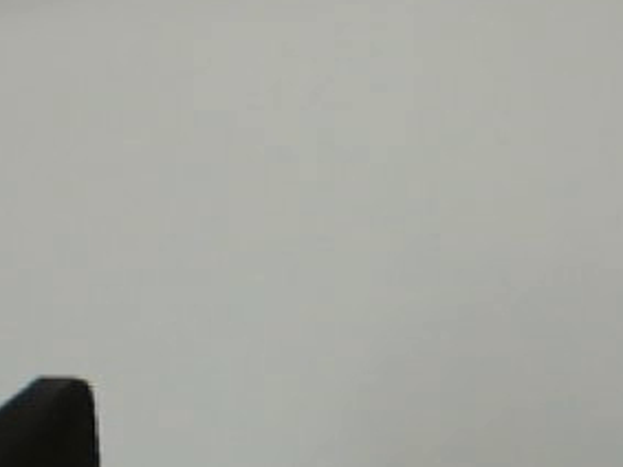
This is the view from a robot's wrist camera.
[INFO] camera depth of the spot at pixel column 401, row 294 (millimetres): 454
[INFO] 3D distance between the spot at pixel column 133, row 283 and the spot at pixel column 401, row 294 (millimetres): 115
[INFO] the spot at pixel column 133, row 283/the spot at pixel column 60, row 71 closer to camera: spot at pixel column 133, row 283
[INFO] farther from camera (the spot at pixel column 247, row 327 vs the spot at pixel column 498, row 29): spot at pixel column 498, row 29
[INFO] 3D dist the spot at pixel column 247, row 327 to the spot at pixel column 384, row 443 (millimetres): 78
